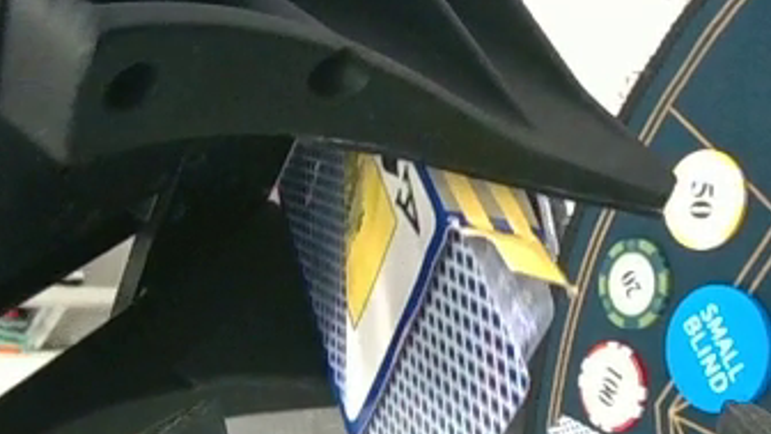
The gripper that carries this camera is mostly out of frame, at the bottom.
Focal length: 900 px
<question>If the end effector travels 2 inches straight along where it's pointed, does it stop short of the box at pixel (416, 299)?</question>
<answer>no</answer>
